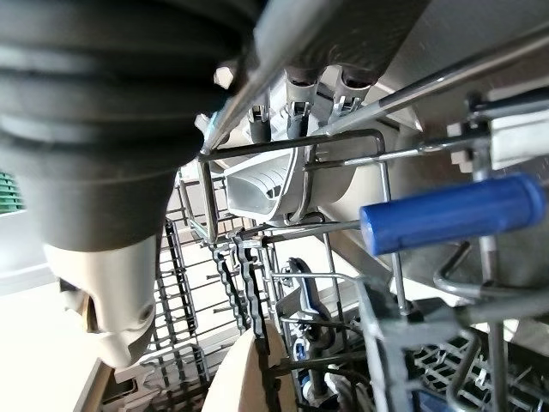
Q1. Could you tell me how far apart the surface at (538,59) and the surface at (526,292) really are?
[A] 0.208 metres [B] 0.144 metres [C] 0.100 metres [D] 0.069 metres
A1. B

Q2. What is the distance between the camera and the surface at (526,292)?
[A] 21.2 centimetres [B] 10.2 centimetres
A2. B

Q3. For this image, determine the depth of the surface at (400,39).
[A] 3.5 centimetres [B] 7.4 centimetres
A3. B

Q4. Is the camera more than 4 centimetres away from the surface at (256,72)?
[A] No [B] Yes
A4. B

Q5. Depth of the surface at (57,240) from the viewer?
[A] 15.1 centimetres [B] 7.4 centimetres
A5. B

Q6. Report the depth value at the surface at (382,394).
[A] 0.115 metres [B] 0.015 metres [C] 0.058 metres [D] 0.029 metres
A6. A

